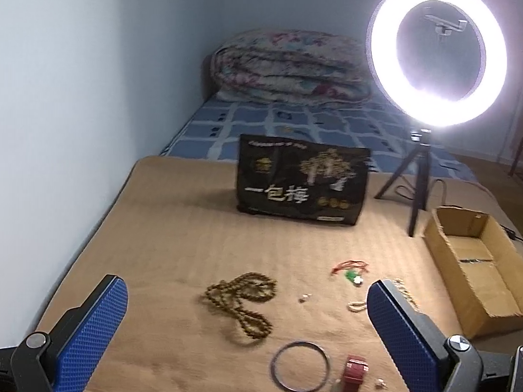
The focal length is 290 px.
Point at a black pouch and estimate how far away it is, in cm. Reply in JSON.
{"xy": [294, 178], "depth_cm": 50.7}
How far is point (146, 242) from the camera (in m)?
0.463
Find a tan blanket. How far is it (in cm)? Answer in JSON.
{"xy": [178, 384], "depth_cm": 27.4}
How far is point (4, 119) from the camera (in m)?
0.258
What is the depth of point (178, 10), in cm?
76.7
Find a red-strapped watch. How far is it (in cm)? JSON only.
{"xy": [344, 390], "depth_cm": 23.3}
